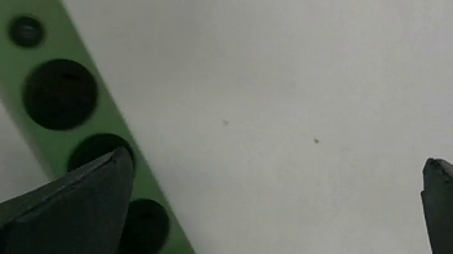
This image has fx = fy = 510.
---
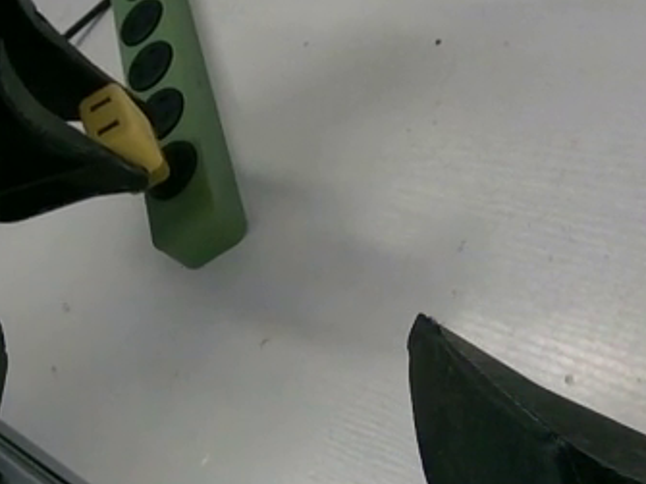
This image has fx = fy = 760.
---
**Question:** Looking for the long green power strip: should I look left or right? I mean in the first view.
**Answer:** Left

